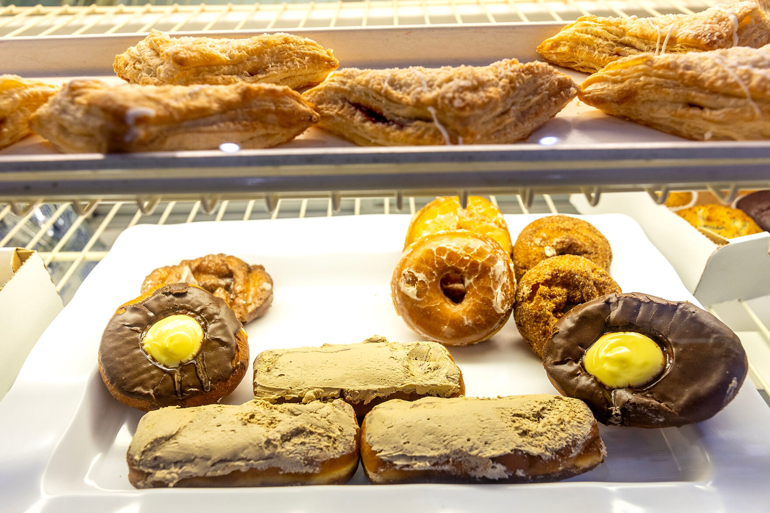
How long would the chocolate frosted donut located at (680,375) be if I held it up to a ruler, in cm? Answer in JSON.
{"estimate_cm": 10.5}

